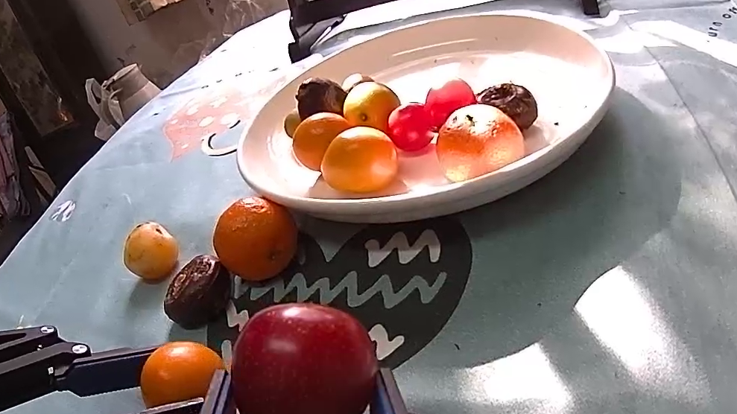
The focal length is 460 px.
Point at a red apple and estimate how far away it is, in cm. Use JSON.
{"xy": [305, 367], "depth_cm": 10.4}
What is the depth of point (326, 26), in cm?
57.0
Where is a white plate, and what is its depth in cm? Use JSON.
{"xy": [542, 54], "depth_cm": 28.3}
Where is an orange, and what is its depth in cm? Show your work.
Pixel: (256, 233)
Endpoints: (226, 209), (285, 267)
Span in pixels = sqrt((285 - 226)**2 + (267 - 209)**2) = 83 px
Actual span ~ 4.4 cm
Distance from the camera = focal length * actual span / span in pixels = 460 * 4.4 / 83 = 24.4 cm
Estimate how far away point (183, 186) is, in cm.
38.3
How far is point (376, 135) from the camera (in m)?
0.237
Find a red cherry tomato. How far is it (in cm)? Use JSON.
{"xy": [409, 125], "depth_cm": 25.5}
